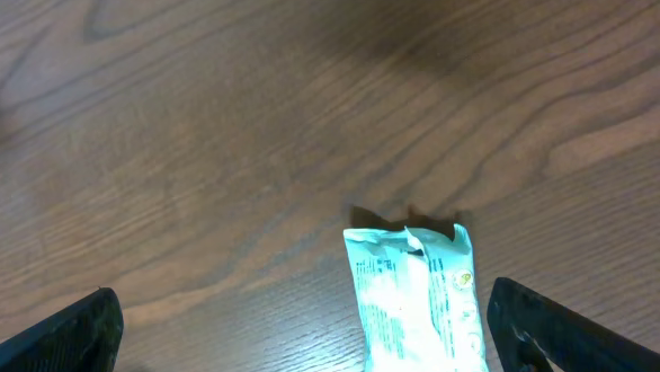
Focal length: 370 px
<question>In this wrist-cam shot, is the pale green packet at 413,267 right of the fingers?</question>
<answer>Yes</answer>
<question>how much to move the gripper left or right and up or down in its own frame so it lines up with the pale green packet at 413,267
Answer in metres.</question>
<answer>Right 0.070 m and down 0.067 m</answer>
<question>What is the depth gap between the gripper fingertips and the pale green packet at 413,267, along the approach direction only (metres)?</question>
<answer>0.107 m</answer>
